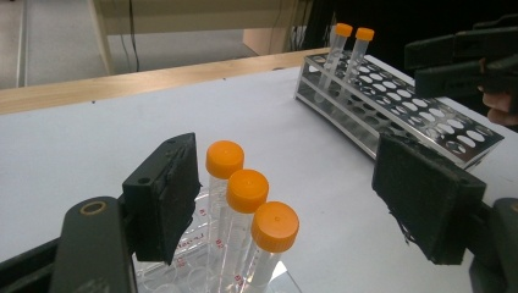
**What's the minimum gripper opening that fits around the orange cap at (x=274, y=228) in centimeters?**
1.9 cm

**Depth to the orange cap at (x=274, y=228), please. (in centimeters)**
11.4 cm

